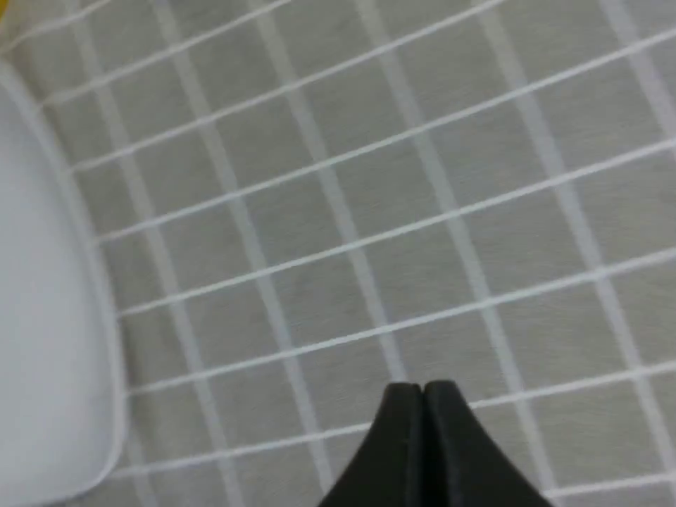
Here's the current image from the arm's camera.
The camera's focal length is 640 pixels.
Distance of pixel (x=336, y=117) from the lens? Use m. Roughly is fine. 0.31m
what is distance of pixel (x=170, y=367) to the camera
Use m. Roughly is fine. 0.33m
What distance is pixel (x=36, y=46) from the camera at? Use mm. 366mm
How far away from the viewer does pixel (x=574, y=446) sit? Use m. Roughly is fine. 0.26m
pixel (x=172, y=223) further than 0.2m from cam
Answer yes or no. yes
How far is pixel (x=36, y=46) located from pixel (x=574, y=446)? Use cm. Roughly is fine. 34cm
